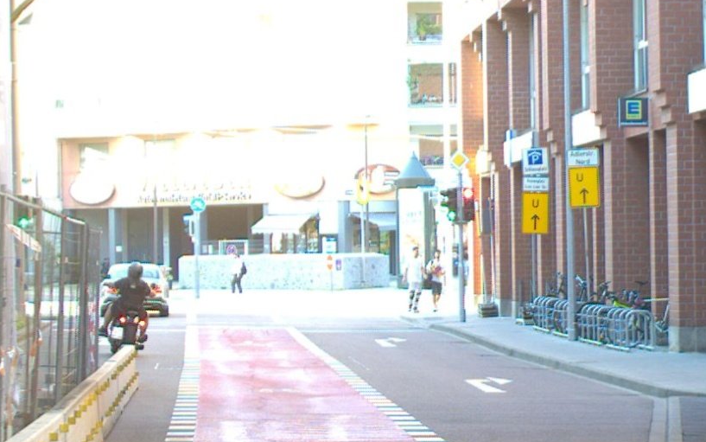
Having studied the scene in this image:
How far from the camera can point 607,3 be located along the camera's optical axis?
6193 cm

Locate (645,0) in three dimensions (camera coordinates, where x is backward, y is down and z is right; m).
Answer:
(-54.35, -4.03, 5.39)

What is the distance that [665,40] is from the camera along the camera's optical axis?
54.4m

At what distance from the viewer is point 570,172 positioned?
6474 cm

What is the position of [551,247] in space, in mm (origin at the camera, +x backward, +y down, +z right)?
(-71326, 648, 4784)

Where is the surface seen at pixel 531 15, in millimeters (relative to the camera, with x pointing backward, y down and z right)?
(-71412, -4926, 4321)

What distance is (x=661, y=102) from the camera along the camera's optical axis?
51.1m

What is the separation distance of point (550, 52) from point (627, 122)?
17128 millimetres

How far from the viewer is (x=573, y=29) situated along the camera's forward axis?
2436 inches

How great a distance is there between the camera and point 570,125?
205 ft

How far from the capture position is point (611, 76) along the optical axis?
203ft

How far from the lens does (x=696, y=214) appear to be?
4744cm

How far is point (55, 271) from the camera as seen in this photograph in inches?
807
